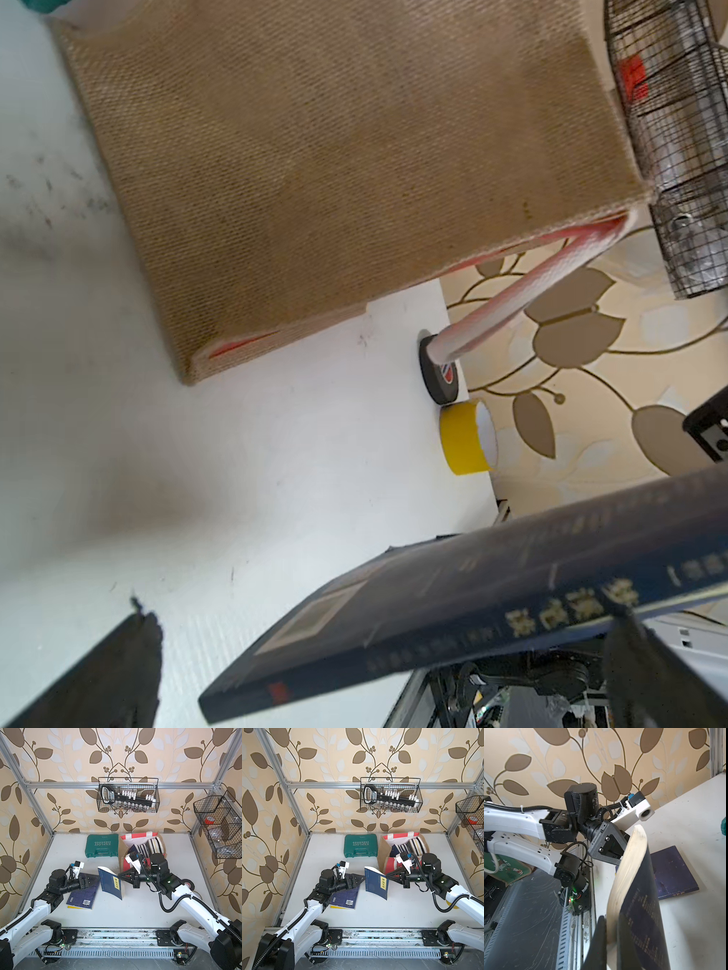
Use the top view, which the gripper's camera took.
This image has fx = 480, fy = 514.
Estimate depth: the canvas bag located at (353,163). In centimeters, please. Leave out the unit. 24.3
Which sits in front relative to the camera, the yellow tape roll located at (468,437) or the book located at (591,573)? book
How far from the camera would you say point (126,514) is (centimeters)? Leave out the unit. 23.3
